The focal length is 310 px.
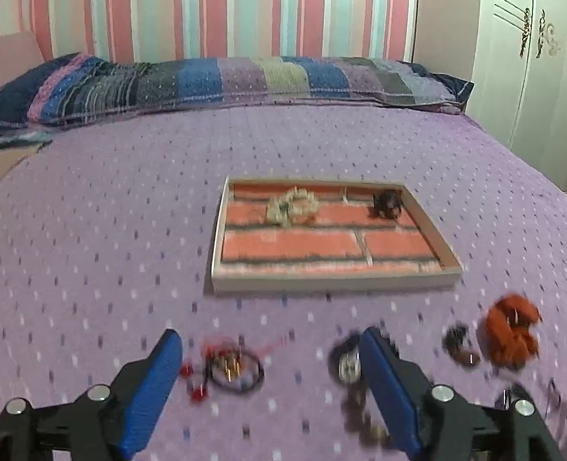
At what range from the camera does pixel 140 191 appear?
21.49 inches

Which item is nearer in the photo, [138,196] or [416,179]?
[138,196]

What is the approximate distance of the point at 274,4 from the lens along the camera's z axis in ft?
4.391

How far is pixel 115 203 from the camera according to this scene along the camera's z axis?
50.8 centimetres

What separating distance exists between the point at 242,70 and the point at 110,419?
1182 millimetres

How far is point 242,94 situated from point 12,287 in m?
0.942

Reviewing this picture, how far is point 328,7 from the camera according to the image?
4.515 ft

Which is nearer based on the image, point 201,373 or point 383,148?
point 201,373

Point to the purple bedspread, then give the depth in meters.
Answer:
(78,231), 0.438 meters

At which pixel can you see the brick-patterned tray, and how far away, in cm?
[338, 282], 34.8 cm

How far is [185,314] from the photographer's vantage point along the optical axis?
0.324 m

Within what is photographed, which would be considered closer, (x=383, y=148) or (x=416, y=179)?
(x=416, y=179)

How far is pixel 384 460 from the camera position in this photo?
0.200 meters

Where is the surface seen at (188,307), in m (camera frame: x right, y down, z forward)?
(-0.108, 0.087, 0.332)

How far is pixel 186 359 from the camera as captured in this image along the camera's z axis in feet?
0.908

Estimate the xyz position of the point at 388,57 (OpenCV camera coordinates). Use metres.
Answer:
(0.638, -1.048, 1.583)

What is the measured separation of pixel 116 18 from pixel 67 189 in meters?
1.331

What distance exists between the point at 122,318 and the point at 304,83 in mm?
1031

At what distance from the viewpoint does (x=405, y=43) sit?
1.532 m
